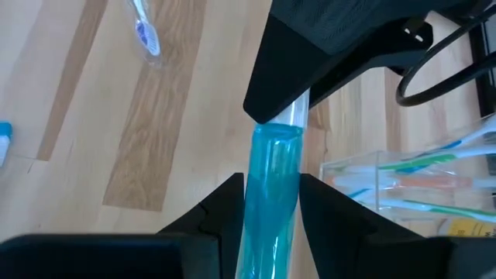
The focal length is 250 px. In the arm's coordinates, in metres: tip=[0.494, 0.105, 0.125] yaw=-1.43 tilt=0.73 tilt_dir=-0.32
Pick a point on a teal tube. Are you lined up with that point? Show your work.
Teal tube: at (273, 185)
Spot straight below the gripper: (272, 183)
Offset right in the image ≈ -0.006 m
Offset up in the image ≈ -0.003 m
Image right, in the arm's axes = (cos(yaw), sin(yaw)) = (cos(-1.43), sin(-1.43)) = (0.140, -0.990)
Image up, in the arm's axes = (-sin(yaw), cos(yaw)) = (0.990, 0.140)
Move = offset right × image right + offset up × image up = -0.006 × (0.140, -0.990) + (-0.003) × (0.990, 0.140) = (-0.004, 0.006) m
Target = tip + move = (0.494, 0.105) + (-0.004, 0.006) = (0.490, 0.111) m
Length of the move = √((-0.004)² + 0.006²) = 0.007 m
Lined up (within 0.02 m)? 0.007 < 0.02, so yes
